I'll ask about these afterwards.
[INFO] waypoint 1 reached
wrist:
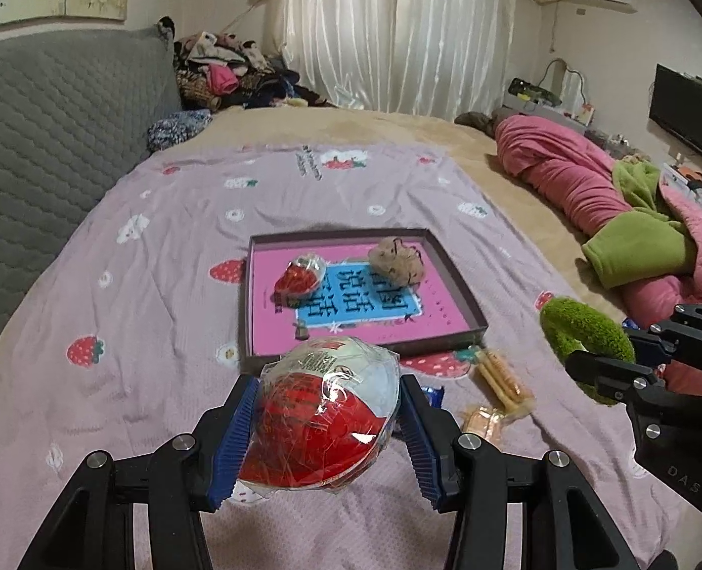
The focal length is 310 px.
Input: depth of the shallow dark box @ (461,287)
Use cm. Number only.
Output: 44.9
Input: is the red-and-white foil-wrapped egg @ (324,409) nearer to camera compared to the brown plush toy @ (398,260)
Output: yes
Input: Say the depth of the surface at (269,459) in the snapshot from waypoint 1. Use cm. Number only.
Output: 9.0
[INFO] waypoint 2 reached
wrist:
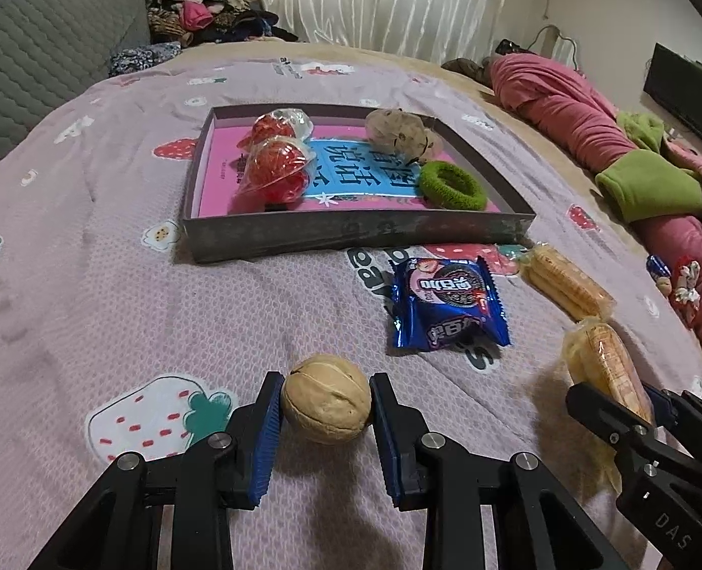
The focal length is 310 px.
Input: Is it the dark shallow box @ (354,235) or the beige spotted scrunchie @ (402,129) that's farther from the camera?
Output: beige spotted scrunchie
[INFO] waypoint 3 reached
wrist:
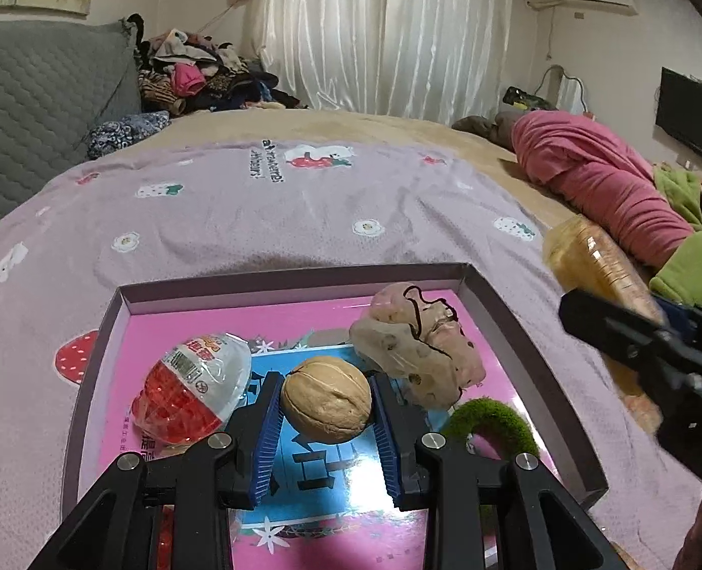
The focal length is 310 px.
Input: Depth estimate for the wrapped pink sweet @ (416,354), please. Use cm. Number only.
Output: 16.2
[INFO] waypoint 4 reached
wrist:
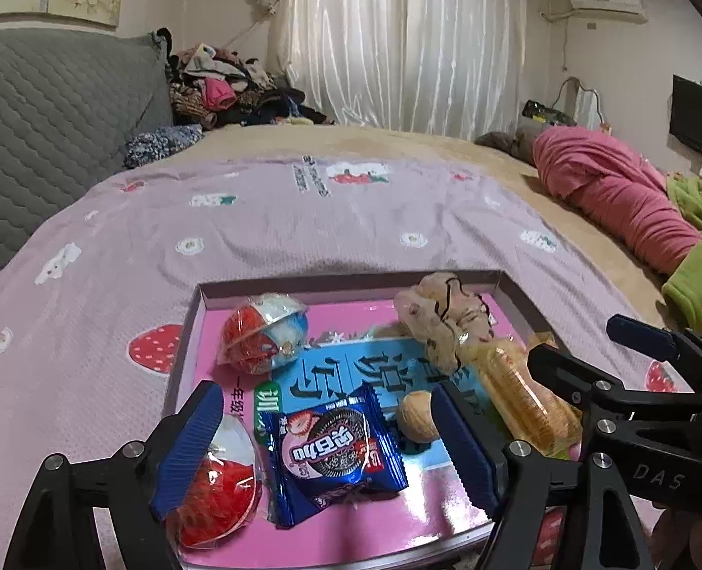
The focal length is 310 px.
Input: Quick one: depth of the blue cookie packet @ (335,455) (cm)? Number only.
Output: 14.8
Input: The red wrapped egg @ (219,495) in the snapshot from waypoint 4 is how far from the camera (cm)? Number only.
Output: 10.8
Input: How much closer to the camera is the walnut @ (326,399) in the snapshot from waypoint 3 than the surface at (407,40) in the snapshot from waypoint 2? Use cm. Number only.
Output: 193.7
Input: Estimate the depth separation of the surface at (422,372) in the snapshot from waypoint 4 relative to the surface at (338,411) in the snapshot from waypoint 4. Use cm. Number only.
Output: 6.4
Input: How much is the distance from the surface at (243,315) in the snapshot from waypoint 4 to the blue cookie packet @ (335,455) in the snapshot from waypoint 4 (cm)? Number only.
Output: 10.8
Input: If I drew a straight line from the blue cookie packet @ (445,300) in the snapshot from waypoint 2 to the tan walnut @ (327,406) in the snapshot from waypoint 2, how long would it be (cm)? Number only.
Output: 10.3
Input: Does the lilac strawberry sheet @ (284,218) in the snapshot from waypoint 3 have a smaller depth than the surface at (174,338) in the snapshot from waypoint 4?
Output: no
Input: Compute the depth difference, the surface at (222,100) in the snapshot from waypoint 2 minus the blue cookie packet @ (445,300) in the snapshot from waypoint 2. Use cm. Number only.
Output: 20.7
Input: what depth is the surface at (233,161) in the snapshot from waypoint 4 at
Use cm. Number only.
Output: 64.6
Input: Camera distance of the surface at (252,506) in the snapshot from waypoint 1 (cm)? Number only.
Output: 21.7
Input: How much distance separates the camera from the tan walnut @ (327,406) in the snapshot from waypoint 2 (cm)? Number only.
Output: 9.7
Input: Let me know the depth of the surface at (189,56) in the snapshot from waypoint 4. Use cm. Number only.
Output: 125.1
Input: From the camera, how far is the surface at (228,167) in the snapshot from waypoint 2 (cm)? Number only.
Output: 26.8
